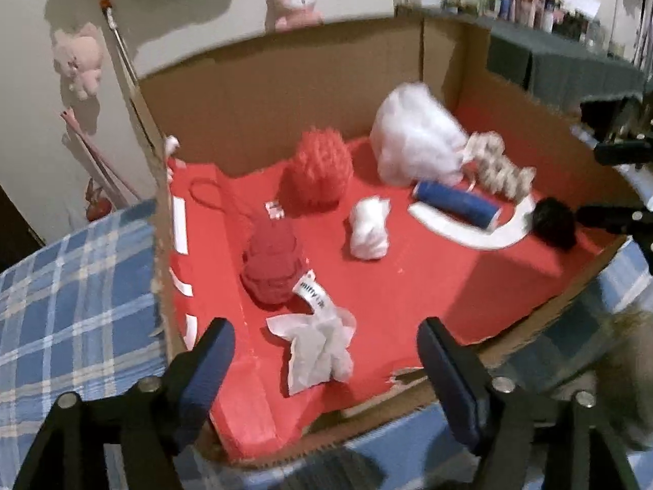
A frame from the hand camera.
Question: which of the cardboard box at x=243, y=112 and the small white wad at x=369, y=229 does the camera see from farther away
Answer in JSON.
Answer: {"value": "cardboard box"}

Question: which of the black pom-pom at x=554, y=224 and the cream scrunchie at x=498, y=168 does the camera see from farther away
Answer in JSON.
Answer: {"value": "cream scrunchie"}

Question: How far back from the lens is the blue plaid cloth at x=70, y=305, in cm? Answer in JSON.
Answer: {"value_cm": 22.4}

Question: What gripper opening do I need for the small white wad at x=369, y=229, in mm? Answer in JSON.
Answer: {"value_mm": 26}

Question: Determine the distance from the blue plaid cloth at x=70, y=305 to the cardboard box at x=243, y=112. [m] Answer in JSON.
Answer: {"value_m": 0.253}

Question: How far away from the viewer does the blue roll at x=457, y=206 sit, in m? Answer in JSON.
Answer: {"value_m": 0.242}

